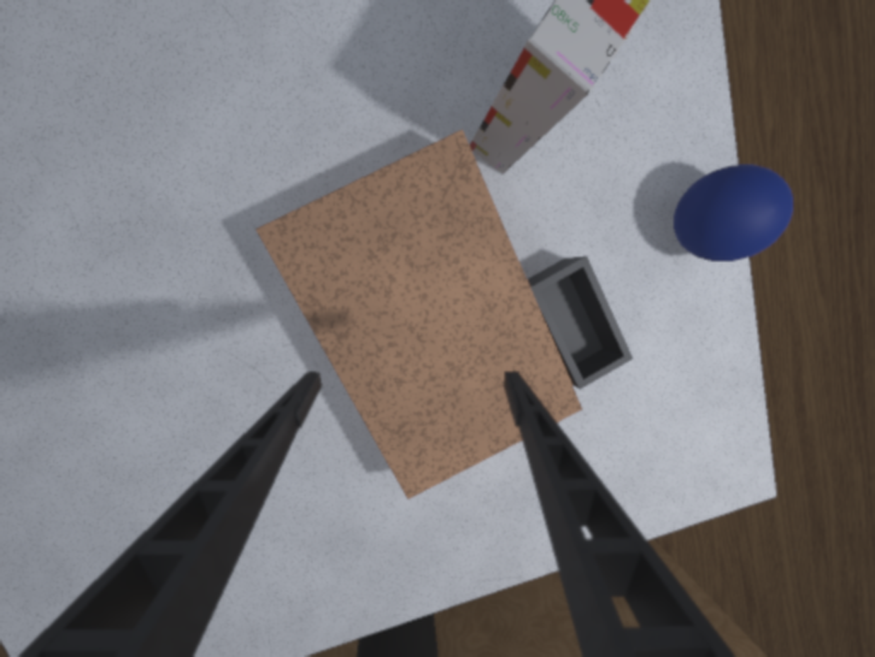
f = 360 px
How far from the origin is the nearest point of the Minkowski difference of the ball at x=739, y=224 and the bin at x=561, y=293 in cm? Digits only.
7.3
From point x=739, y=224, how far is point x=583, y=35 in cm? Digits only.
17.1
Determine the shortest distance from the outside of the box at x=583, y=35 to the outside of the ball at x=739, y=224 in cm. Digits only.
11.5
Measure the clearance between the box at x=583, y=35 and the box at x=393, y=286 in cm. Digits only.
1.2
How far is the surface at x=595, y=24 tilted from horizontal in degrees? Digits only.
0
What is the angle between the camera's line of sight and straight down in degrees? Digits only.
11
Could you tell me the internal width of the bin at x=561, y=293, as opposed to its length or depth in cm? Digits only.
3.5
